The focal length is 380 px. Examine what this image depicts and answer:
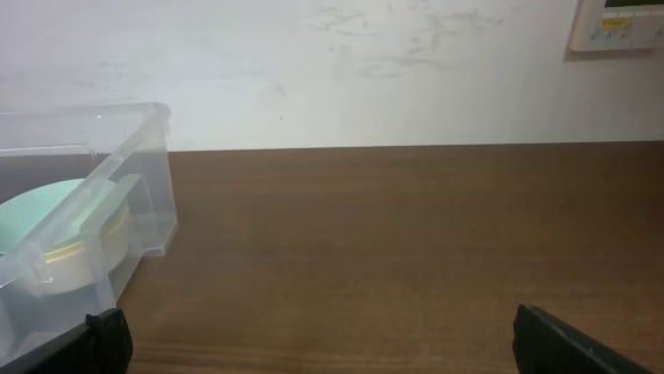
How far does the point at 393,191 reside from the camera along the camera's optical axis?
48.9 centimetres

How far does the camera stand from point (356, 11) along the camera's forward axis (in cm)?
52.7

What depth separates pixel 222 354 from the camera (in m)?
0.283

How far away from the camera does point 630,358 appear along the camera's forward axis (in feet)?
0.914

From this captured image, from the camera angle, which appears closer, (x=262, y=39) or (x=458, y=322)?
(x=458, y=322)

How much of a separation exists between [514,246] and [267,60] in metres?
0.408

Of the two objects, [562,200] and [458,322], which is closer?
[458,322]

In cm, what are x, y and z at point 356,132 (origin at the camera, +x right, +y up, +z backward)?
(3.8, 8.7, -61.0)

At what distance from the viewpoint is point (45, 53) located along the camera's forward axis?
0.555 meters

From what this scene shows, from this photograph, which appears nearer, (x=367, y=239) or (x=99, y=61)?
(x=367, y=239)

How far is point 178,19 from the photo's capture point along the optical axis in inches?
20.94

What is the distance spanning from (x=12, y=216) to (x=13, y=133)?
108 millimetres

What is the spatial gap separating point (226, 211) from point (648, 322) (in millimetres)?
409

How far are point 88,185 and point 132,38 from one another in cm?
39.1

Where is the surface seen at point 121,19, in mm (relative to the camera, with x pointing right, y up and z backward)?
(-303, 242, -532)

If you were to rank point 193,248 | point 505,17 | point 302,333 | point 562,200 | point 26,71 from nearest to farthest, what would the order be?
1. point 302,333
2. point 193,248
3. point 562,200
4. point 505,17
5. point 26,71

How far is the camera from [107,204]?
27.4cm

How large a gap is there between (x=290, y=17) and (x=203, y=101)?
186 mm

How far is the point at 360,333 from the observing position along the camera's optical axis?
0.981 ft

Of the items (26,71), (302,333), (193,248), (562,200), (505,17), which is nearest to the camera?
(302,333)

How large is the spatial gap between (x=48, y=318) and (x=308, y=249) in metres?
0.222

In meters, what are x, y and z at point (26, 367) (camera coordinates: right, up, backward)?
(-0.054, -0.032, -0.064)

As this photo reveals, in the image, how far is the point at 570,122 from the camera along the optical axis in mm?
598
